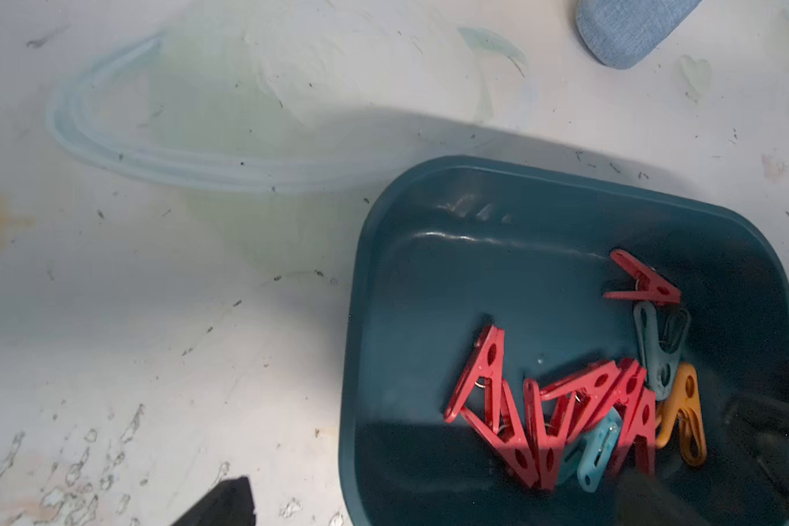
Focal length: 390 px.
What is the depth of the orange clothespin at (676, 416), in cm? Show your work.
Real span ≈ 3.0 cm
Endpoints: (657, 419), (701, 413)
Apparent span = sqrt((701 - 657)^2 + (419 - 413)^2) = 44 px
Distance = focal length * real span / apparent span = 390 * 3.0 / 44 = 26.6 cm
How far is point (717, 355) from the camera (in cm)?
25.5
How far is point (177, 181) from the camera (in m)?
0.203
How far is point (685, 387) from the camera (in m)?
0.259
